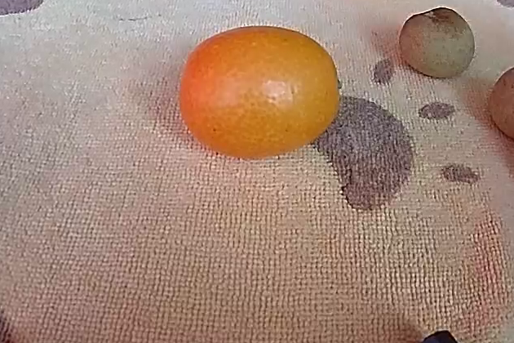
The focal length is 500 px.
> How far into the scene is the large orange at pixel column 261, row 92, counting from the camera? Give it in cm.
Estimated at 12.6cm.
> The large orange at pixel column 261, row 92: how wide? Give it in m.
Approximately 0.044m.
